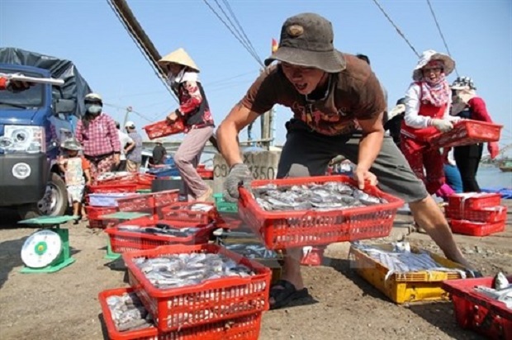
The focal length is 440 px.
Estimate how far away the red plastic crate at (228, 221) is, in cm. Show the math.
Opposite edges: (218, 213), (241, 226)
True size ≈ 27.4 cm
Size in the image = √((241 − 218)² + (226 − 213)²) = 26 px
Depth = focal length × true size ÷ size in the image = 440 × 27.4 ÷ 26 = 463.7 cm
